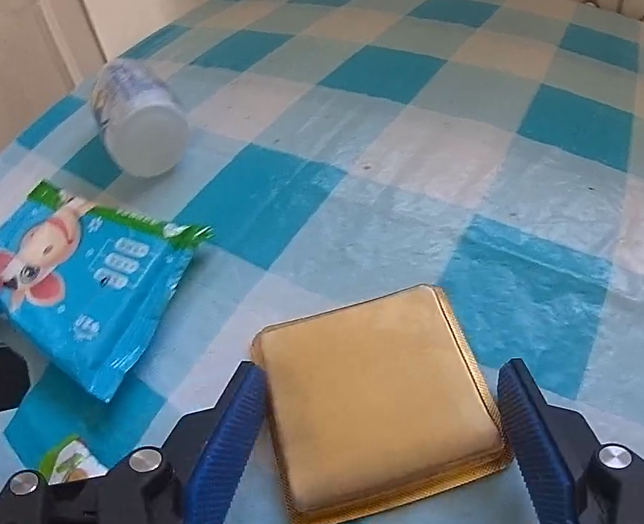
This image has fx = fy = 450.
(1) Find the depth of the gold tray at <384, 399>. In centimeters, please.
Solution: 11.5 cm
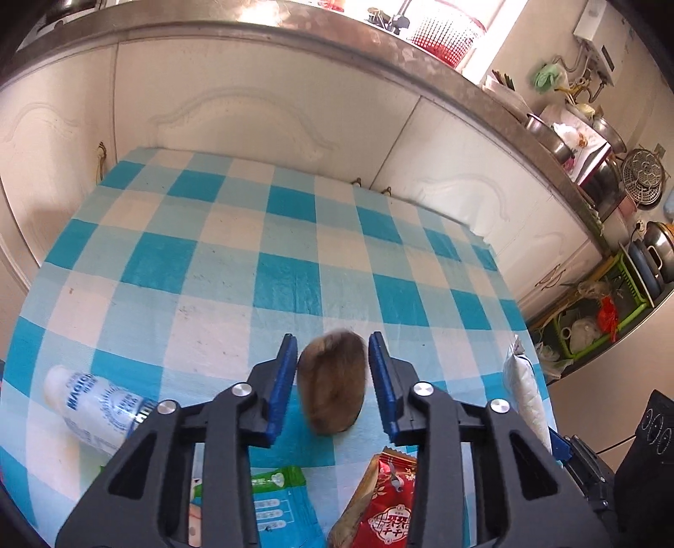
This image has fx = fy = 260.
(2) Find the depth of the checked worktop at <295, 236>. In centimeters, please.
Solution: 24.9 cm
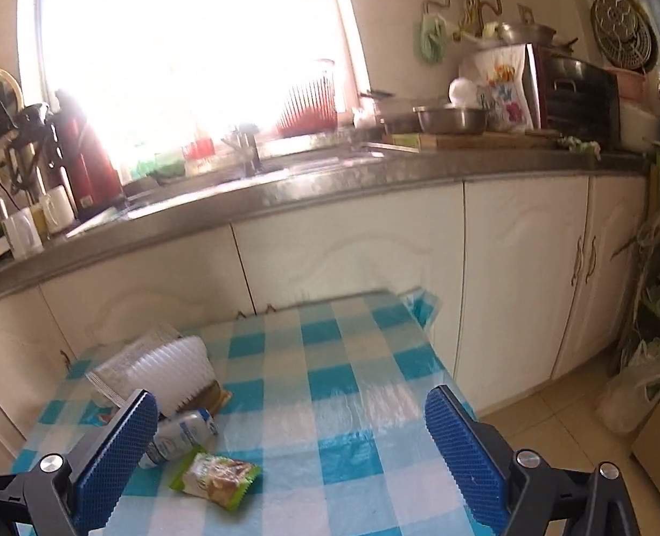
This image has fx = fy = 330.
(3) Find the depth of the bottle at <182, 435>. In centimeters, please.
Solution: 27.5 cm
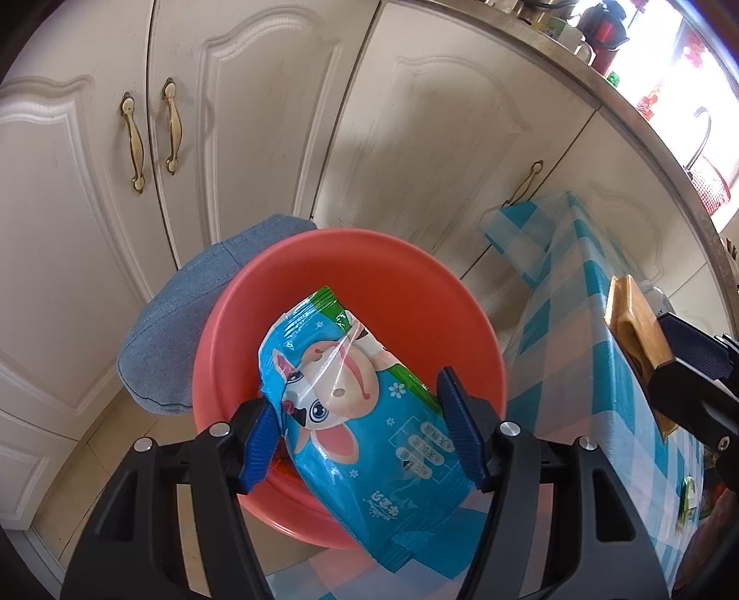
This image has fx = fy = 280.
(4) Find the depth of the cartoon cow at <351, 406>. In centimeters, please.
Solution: 10.9 cm
